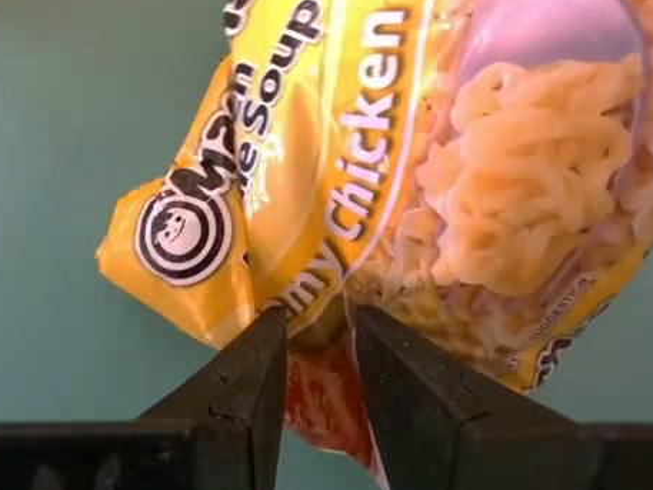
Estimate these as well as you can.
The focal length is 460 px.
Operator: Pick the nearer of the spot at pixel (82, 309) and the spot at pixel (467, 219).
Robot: spot at pixel (467, 219)
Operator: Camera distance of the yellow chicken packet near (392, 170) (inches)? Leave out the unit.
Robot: 3.5
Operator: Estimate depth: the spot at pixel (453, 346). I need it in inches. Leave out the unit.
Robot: 3.8
